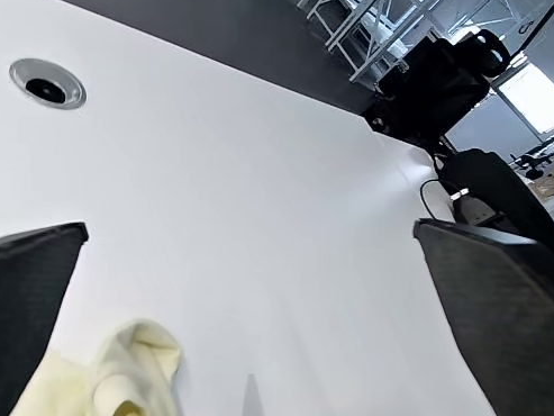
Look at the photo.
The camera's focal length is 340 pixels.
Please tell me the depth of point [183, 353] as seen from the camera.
Roughly 0.251 meters.

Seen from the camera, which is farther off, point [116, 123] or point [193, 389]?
Point [116, 123].

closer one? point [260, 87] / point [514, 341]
Point [514, 341].

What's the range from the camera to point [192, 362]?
Roughly 0.251 meters.

